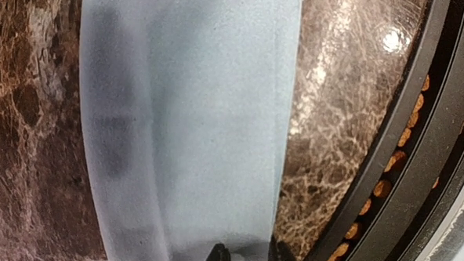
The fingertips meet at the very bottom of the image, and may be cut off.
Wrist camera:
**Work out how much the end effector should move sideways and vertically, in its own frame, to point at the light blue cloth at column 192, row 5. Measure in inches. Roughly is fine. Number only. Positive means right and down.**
[-1, -3]

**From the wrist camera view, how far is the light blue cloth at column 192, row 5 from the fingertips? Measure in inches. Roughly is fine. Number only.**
3

